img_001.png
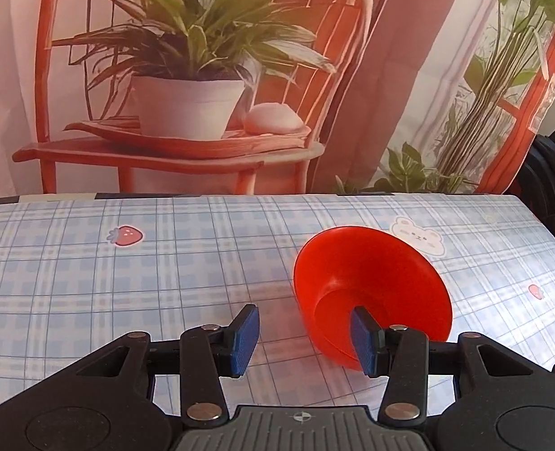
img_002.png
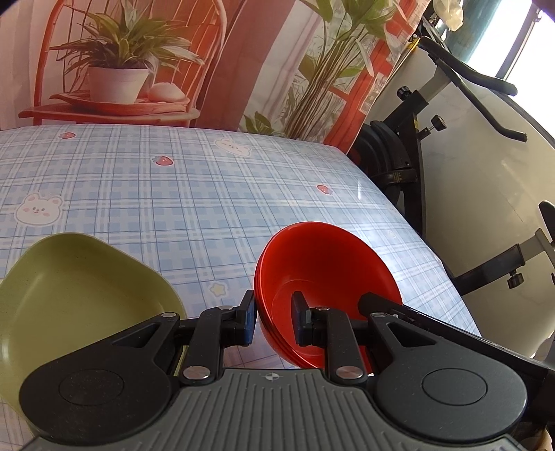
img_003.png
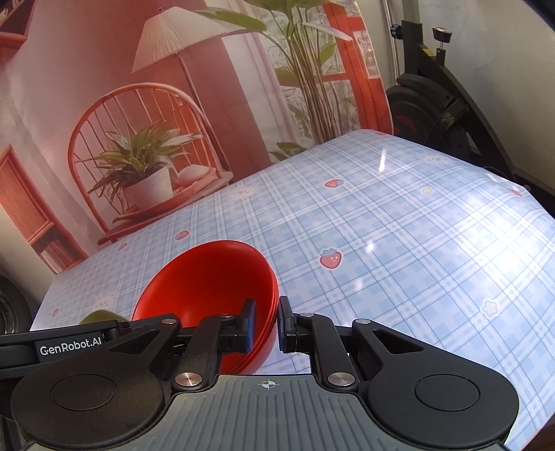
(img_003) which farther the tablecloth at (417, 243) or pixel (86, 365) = the tablecloth at (417, 243)
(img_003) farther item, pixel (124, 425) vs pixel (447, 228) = pixel (447, 228)
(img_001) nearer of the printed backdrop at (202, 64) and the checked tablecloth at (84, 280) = the checked tablecloth
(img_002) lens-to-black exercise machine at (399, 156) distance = 756 millimetres
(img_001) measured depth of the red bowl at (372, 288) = 258 millimetres
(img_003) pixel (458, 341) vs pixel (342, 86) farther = pixel (342, 86)
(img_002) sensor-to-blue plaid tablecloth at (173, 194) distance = 300 millimetres
